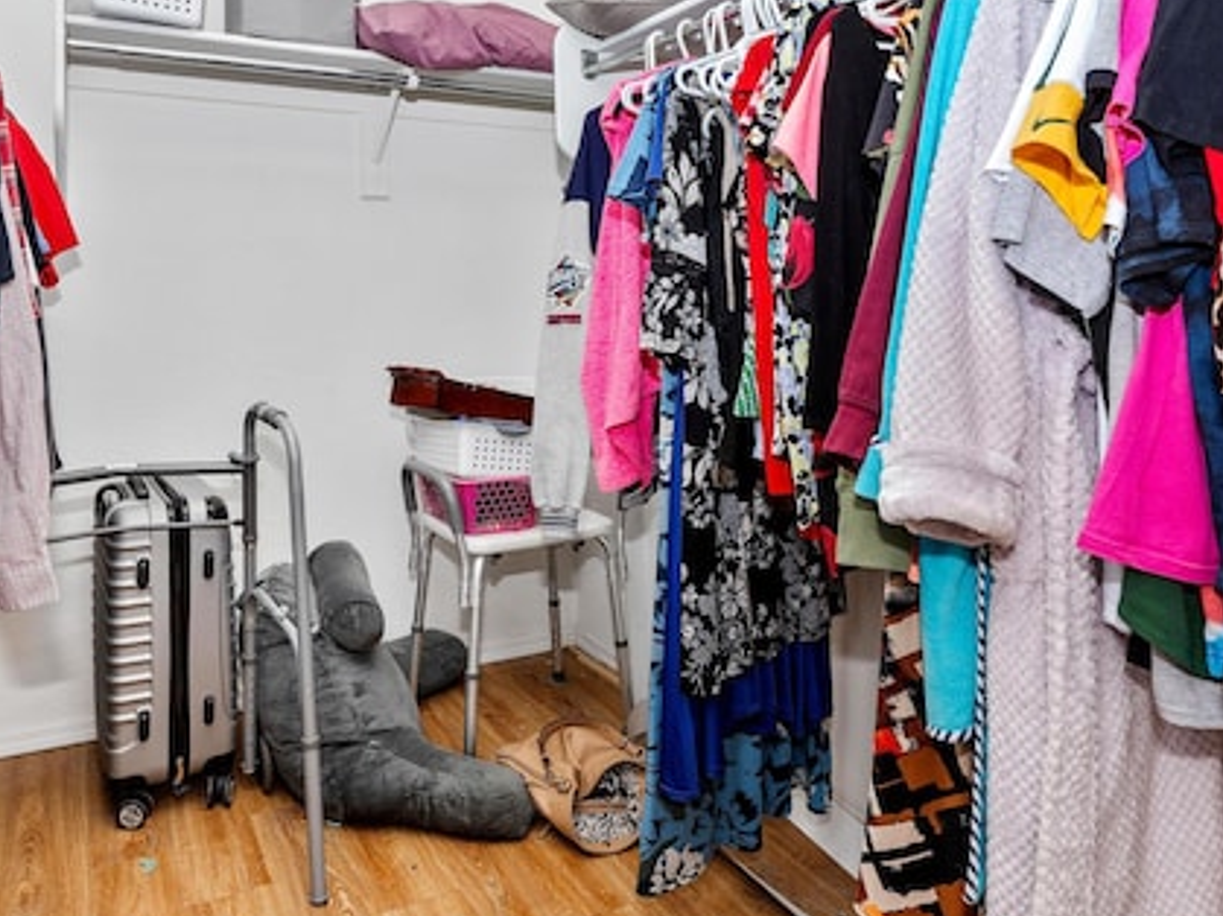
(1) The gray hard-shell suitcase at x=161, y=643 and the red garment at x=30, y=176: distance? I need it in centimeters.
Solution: ~80.0 centimeters
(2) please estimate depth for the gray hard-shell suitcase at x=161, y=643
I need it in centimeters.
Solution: ~185.4 centimeters
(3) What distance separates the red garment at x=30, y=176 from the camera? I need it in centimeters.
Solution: ~184.6 centimeters
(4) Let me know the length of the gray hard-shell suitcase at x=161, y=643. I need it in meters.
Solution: ~0.579 meters
